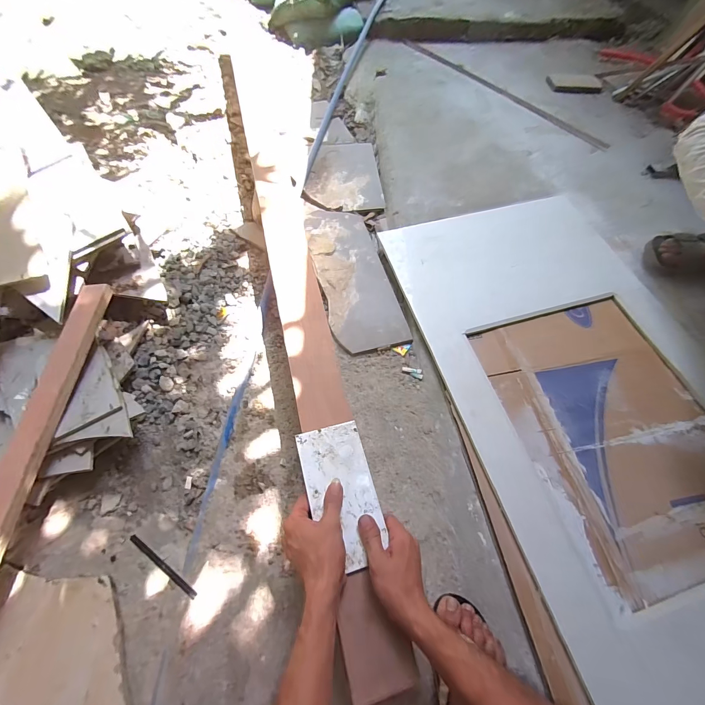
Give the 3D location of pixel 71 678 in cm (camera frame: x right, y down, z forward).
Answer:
(-40.6, 47.1, 49.2)

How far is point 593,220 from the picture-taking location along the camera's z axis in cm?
96.1

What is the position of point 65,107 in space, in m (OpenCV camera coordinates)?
(-1.072, -0.916, 1.272)

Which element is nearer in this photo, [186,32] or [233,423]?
[233,423]

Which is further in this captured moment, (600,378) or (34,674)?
(600,378)

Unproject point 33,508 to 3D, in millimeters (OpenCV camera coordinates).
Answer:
(-560, 273, 597)

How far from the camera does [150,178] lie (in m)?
1.086

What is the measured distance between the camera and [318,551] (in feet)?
1.381

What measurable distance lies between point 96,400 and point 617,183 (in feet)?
4.940

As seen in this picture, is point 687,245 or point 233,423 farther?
point 687,245

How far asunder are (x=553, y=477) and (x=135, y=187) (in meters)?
1.344

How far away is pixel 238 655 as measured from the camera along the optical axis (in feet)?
1.659

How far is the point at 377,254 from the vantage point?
900 mm

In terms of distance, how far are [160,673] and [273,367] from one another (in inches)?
20.14

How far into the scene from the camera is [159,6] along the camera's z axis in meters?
1.645

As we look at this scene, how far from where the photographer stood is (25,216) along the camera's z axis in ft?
2.214

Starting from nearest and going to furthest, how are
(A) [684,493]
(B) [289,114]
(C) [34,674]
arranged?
(C) [34,674]
(A) [684,493]
(B) [289,114]

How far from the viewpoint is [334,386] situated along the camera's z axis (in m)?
0.587

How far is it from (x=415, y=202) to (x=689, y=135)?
23.21 inches

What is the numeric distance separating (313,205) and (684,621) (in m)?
1.160

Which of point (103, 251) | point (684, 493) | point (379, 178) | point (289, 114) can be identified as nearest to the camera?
point (684, 493)

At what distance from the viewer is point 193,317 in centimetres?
83.1

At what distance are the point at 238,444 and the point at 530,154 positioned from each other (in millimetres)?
1224
